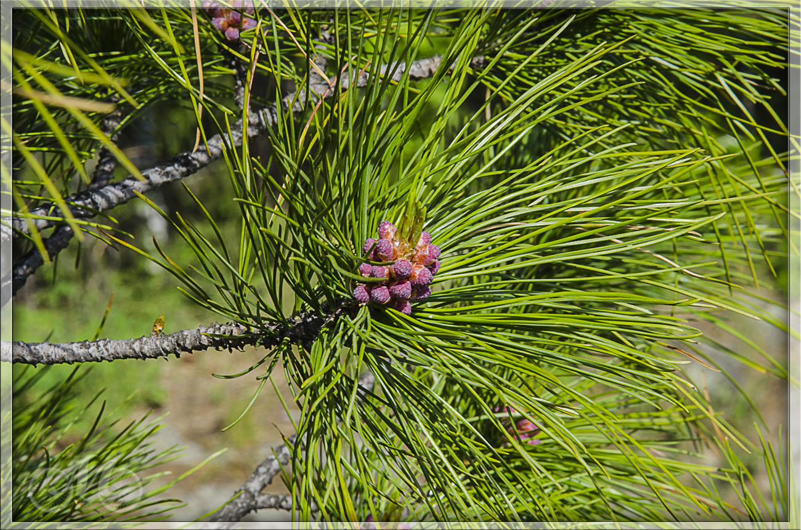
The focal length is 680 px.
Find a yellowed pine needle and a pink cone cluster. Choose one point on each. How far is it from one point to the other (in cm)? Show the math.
Yellowed pine needle: pixel (61, 100), depth ≈ 14.9 cm
Pink cone cluster: pixel (400, 271), depth ≈ 20.8 cm
Gap in the image plane ≈ 8.4 cm
Depth gap = 20.8 - 14.9 = 5.9 cm
Total distance = √(gap in the image plane² + depth gap²) = √(8.4² + 5.9²) = 10.3 cm
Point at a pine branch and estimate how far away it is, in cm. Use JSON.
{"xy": [208, 155], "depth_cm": 27.7}
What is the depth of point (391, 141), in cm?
22.0
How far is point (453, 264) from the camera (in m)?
0.228
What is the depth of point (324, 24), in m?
0.294
